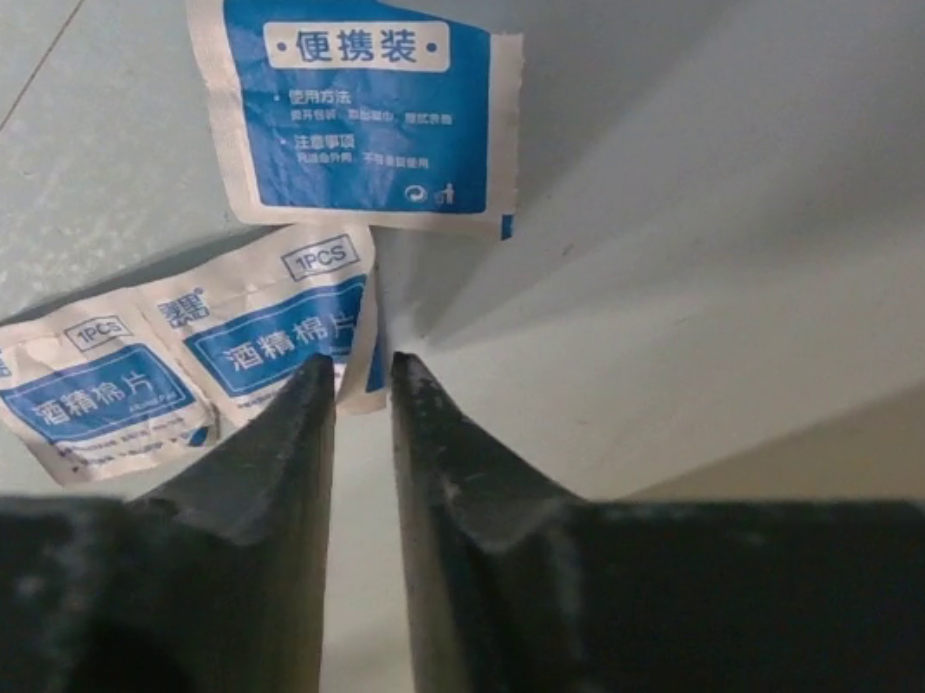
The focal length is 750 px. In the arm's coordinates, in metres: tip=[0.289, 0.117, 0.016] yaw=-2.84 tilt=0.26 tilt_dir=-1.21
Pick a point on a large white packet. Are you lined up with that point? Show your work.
Large white packet: pixel (361, 87)
Spot straight below the gripper: (362, 357)
Error right in the picture ≈ 0.001 m
Error up in the picture ≈ 0.059 m
Picture right, in the arm's axes = (cos(yaw), sin(yaw)) = (cos(-2.84), sin(-2.84)) = (-0.955, -0.297)
Picture up, in the arm's axes = (-sin(yaw), cos(yaw)) = (0.297, -0.955)
Move = error right × picture right + error up × picture up = 0.001 × (-0.955, -0.297) + 0.059 × (0.297, -0.955) = (0.017, -0.057) m
Goal = tip + move = (0.289, 0.117) + (0.017, -0.057) = (0.306, 0.060) m
Length of the move = √(0.017² + (-0.057)²) = 0.059 m
Lined up (within 0.02 m)? 0.059 ≥ 0.02, so no
